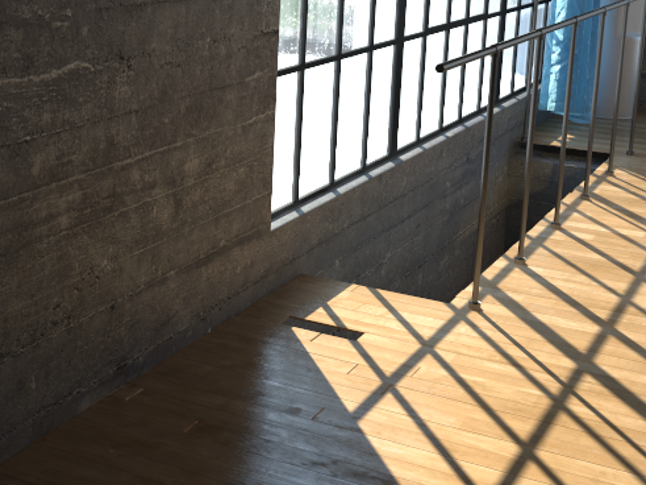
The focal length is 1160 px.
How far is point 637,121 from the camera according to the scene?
7.14 metres

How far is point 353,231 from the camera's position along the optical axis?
442 centimetres

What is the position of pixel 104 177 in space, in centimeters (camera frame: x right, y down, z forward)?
(-53, -16, 280)

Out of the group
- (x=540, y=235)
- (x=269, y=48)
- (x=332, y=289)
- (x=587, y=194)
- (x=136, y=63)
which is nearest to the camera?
(x=136, y=63)

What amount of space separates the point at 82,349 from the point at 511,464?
104cm

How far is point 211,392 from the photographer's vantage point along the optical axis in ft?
10.0

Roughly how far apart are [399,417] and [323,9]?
85.9 ft

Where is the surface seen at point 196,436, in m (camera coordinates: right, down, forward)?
(-0.30, 0.46, 2.80)

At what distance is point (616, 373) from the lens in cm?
337

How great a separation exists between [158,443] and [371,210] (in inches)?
78.3

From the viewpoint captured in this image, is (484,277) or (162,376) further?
(484,277)

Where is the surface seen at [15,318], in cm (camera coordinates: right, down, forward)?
(-69, 17, 256)

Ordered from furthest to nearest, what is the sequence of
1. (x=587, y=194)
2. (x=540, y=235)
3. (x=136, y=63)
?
(x=587, y=194) > (x=540, y=235) > (x=136, y=63)

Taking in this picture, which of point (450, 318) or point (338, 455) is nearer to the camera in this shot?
point (338, 455)

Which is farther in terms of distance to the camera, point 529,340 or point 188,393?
point 529,340

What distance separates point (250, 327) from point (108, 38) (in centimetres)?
113

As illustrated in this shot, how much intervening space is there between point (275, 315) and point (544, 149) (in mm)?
3375

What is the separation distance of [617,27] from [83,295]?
505 centimetres

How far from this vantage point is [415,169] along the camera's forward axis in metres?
4.97

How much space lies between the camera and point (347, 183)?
4.39 meters

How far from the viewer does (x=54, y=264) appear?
8.75 ft

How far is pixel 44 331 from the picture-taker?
2675 mm

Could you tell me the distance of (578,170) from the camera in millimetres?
6248
